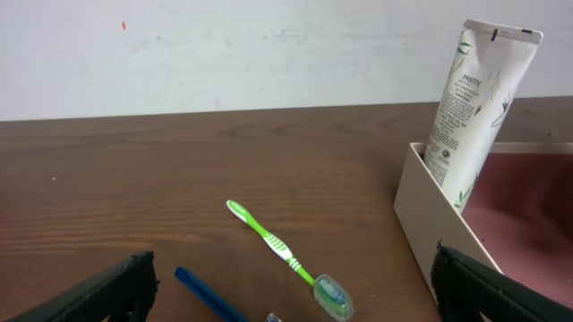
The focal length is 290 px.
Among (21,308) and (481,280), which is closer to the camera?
(481,280)

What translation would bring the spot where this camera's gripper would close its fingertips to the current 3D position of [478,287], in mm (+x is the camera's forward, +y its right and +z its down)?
(-23, 49, -2)

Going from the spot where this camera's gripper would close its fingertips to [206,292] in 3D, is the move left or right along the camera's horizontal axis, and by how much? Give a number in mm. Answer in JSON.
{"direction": "left", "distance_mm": 71}

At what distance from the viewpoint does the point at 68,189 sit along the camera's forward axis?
0.388 m

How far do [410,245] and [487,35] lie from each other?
0.683 feet

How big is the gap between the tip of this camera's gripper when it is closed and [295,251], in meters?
0.216

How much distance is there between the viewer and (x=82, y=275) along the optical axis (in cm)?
27.7

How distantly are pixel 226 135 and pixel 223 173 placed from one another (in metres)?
0.117

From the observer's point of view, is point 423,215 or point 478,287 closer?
point 478,287

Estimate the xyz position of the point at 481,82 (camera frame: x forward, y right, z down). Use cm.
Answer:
(22.3, 14.9, -6.1)

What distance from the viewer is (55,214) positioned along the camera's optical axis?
34.7 cm

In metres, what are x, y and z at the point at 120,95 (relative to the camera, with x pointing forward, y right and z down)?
(0.556, -0.324, -0.128)

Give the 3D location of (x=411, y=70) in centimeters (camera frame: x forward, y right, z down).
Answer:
(60.0, 25.5, -19.0)

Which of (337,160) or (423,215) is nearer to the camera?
(423,215)

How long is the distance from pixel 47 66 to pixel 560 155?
2.536 ft

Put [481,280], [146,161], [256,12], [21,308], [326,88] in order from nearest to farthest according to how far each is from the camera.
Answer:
[481,280]
[21,308]
[146,161]
[256,12]
[326,88]

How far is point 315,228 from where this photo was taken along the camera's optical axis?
0.329 metres

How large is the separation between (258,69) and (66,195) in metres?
0.371

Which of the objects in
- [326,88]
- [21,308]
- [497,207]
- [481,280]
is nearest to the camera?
[481,280]

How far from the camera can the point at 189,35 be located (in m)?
0.513

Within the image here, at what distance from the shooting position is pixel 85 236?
1.046 ft

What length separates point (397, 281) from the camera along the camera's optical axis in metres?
0.272

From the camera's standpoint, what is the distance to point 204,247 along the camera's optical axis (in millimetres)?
307

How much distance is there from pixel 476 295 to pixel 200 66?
1.837 ft

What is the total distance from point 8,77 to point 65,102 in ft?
0.294

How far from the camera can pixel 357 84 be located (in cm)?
60.3

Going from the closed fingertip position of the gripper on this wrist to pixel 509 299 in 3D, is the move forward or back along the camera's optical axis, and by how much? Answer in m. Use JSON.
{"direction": "back", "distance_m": 0.032}
